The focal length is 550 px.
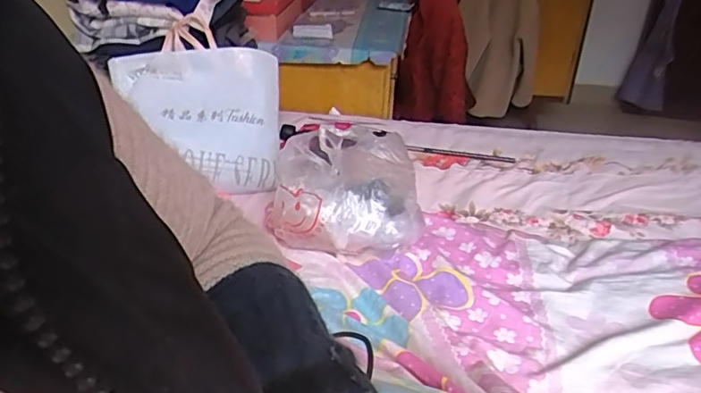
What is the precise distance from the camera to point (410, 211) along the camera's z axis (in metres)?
0.85

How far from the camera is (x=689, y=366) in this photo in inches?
26.56

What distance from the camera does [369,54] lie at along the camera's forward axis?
142.3 cm

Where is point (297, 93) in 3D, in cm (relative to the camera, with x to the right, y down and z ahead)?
(-15.0, -29.1, 155.6)

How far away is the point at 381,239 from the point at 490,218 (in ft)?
1.04

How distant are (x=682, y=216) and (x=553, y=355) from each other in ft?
1.71

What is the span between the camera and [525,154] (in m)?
1.26

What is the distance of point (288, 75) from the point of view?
4.988 feet

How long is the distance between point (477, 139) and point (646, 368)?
762mm

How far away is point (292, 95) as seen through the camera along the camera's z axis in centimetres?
156.8

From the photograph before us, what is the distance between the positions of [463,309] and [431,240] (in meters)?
0.16

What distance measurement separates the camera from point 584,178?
3.789 feet

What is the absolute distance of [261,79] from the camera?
1053mm

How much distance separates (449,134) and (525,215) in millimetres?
425

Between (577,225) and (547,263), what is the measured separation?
19.9 centimetres

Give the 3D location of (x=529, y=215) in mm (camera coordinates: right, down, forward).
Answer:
(339, 36, 1045)

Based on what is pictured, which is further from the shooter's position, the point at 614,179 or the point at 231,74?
the point at 614,179

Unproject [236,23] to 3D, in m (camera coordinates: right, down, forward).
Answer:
(-0.264, -0.400, 1.280)

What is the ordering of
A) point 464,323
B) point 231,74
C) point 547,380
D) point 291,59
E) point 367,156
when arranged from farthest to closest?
point 291,59, point 231,74, point 367,156, point 464,323, point 547,380

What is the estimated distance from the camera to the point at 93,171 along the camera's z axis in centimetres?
16.1

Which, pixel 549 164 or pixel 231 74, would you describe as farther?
pixel 549 164

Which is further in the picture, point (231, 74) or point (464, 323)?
point (231, 74)

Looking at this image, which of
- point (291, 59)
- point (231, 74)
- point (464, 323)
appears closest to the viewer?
point (464, 323)
